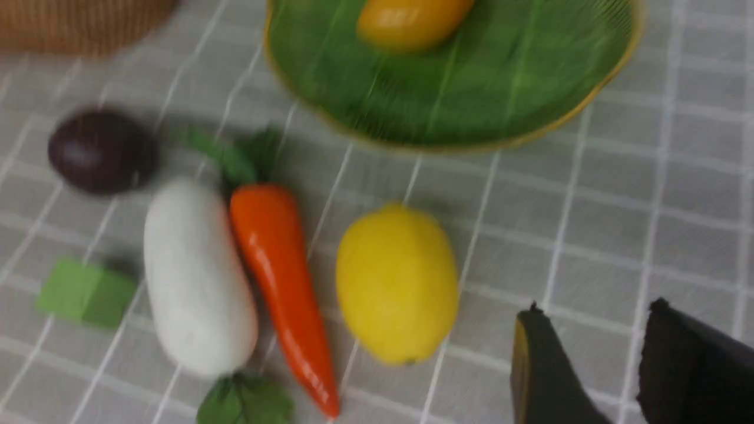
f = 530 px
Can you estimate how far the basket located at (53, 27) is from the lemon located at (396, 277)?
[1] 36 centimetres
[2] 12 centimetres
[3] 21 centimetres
1
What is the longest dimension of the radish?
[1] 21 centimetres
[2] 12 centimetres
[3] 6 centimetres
2
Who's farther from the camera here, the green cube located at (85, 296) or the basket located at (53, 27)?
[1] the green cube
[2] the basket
2
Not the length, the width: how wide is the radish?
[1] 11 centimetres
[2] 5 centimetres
2
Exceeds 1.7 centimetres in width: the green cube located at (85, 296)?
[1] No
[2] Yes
2
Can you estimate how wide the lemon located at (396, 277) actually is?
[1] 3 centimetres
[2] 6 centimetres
2
